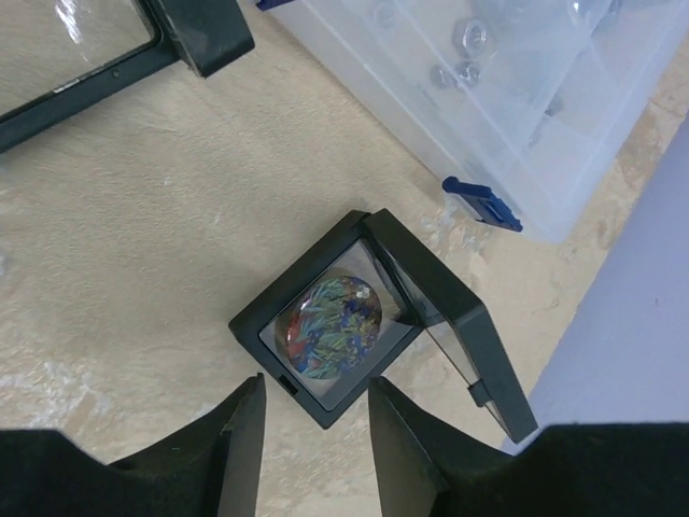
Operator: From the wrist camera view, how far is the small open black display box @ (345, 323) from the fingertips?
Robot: ~4.3 cm
